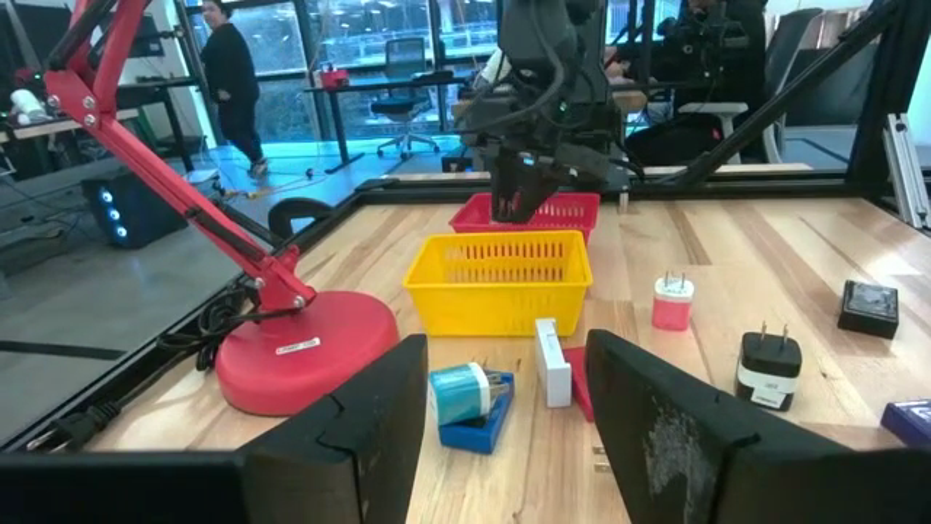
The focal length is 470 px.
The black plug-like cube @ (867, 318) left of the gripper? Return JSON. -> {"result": false}
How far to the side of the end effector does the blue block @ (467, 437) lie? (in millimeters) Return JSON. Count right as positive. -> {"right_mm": -11}
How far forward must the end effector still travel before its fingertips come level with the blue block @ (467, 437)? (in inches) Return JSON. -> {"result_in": 5.6}
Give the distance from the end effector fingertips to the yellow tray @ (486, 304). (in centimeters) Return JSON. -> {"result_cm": 27.2}
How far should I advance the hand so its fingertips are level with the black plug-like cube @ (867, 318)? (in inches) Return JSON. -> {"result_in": 9.0}
